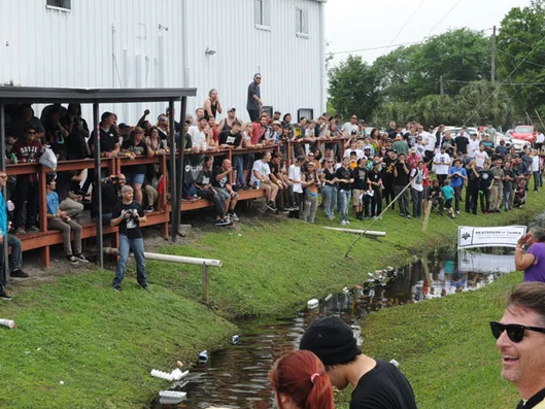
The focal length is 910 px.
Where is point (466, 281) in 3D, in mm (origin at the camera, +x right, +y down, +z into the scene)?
(4880, 1949, 23138)

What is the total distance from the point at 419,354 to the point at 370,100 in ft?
204

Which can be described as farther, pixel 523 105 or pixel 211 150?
pixel 523 105

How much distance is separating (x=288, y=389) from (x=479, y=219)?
101 feet

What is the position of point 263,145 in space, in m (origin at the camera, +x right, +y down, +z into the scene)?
(-0.26, -1.64, 25.42)

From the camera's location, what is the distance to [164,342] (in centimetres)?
1542

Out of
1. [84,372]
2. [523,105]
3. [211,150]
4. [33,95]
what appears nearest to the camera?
[84,372]

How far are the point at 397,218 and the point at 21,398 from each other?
66.7ft

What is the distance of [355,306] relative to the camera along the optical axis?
792 inches

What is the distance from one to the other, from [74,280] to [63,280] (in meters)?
0.24

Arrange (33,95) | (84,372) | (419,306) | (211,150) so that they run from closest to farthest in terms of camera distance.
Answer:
(84,372), (33,95), (419,306), (211,150)

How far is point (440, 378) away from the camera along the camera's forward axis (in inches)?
507

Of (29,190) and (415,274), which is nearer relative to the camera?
(29,190)

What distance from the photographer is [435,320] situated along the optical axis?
17279 millimetres

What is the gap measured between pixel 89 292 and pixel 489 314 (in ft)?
23.5

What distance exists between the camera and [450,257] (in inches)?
1087

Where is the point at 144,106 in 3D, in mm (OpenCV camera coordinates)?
(-3379, -2590, 23929)

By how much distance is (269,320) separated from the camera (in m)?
18.4

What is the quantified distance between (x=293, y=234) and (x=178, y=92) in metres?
6.48

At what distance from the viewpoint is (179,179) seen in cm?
2053

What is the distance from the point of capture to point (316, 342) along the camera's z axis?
4912mm

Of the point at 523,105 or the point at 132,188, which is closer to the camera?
the point at 132,188

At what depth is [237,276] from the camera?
19955 millimetres
